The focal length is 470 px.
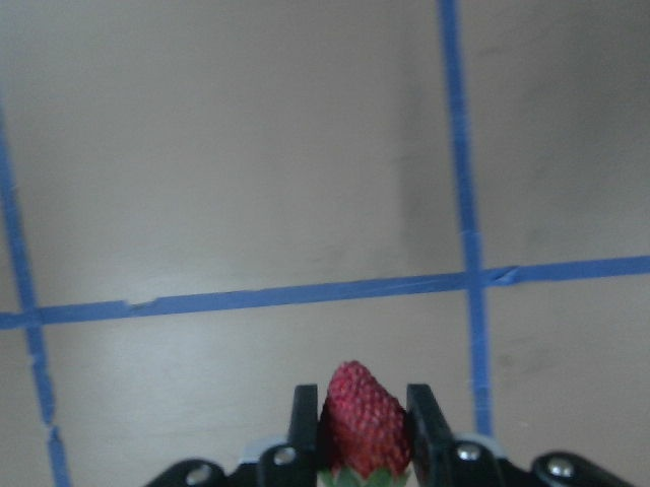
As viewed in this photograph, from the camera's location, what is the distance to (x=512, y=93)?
0.235 metres

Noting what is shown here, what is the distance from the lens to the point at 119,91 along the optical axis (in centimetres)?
23.5

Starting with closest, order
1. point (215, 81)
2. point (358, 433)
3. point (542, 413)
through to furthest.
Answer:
point (358, 433) < point (215, 81) < point (542, 413)

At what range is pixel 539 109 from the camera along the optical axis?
0.236m

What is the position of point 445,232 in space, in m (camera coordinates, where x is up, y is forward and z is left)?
(0.006, 0.244, -0.061)

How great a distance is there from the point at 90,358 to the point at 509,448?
0.762 feet

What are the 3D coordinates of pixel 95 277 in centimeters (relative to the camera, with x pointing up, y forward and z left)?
(-1.7, 24.7, 12.1)

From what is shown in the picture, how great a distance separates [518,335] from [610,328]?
0.049 meters

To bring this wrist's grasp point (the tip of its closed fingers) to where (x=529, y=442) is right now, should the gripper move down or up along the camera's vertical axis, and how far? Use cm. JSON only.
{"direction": "down", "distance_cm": 5.1}

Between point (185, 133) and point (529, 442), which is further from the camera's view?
point (529, 442)

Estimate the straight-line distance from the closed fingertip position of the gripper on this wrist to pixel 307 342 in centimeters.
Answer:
9.4

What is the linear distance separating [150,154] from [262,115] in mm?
60

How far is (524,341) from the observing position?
9.88 inches

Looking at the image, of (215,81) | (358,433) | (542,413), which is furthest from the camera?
(542,413)

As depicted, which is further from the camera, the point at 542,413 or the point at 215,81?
the point at 542,413

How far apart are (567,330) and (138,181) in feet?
0.778

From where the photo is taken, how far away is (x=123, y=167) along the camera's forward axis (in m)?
0.240

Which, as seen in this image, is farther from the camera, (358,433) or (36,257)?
(36,257)

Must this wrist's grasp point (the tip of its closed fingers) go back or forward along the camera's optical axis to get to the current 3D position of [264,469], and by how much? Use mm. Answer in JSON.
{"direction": "back", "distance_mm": 52}

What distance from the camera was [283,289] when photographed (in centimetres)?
24.8

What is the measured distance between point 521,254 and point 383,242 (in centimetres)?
7.2

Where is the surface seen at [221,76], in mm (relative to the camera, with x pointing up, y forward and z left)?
(84, 234, 52)

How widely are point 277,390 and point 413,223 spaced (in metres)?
0.115

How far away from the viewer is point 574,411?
256 mm

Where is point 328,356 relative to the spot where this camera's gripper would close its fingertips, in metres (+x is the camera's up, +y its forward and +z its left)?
(-0.002, 0.092, 0.011)

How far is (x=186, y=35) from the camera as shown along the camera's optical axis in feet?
0.761

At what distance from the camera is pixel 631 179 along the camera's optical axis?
0.240m
